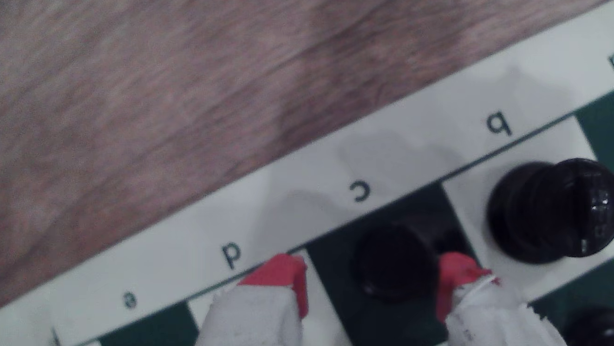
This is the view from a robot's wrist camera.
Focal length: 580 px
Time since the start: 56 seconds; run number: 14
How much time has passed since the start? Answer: 56 seconds have passed since the start.
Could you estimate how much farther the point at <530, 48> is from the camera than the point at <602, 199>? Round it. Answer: About 6 cm.
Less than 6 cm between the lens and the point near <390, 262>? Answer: no
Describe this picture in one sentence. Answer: A gripper with red-tipped fingers is positioned around a black chess piece on a green and white board, which lies on a wood-grain surface.
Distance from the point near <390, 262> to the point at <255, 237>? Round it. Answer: They're about 4 cm apart.
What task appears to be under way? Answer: Picking up or placing a chess piece.
